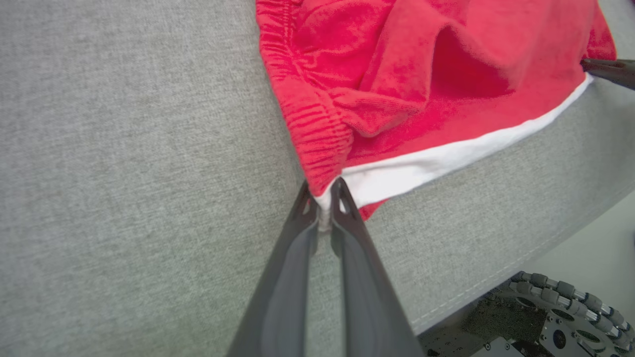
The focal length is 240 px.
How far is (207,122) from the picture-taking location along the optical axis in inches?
4.27

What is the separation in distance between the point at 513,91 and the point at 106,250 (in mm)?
230

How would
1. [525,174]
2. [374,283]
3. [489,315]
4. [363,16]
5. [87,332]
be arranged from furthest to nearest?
[489,315], [525,174], [363,16], [87,332], [374,283]

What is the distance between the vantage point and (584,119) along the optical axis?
177 mm

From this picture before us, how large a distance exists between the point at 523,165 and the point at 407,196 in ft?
0.296

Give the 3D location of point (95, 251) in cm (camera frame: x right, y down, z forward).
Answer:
(-8.6, 3.2, 8.9)

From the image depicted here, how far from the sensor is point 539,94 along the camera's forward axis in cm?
15.7

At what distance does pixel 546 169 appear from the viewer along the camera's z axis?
0.512ft

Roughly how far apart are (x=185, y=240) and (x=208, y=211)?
1.4 cm

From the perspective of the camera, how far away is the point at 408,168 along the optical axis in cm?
12.6

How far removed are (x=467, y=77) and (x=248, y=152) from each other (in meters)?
0.122

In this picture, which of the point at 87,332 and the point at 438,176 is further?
the point at 438,176

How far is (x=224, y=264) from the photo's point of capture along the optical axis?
0.327 ft

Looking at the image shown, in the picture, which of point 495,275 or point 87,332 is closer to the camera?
point 87,332

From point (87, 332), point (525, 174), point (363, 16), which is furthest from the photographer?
point (525, 174)

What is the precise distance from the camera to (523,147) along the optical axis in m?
0.152

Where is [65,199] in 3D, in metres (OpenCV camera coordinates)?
(-0.099, 0.012, 0.090)

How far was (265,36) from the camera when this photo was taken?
12.1 centimetres

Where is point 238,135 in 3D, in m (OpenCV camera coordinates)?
(-0.036, -0.016, 0.111)

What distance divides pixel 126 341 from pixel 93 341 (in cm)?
1.2

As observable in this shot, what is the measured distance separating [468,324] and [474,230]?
0.382m

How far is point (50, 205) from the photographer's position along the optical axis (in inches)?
3.46

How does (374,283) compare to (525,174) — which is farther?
(525,174)
